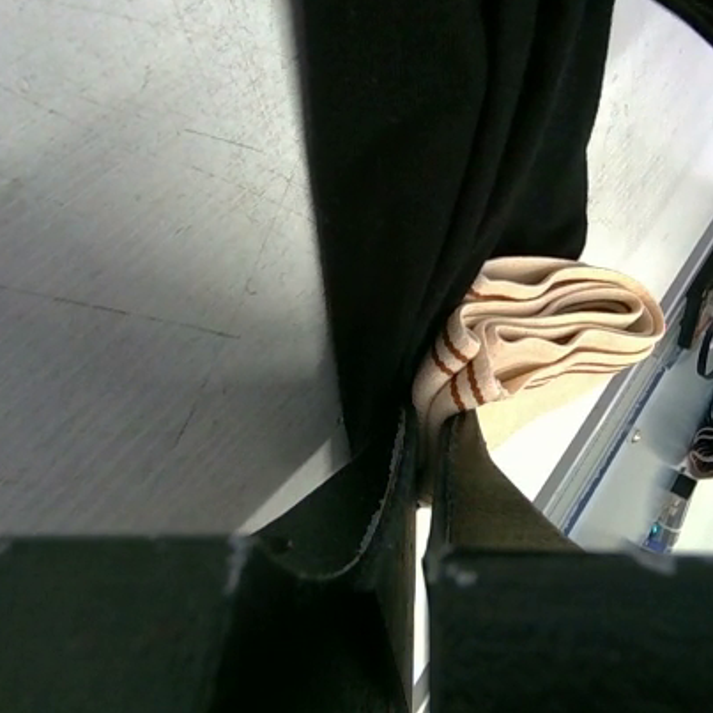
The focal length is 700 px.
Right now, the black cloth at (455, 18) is 3 in from the gripper tips.
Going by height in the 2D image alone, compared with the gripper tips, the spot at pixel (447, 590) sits lower.
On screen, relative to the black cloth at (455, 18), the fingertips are lower.
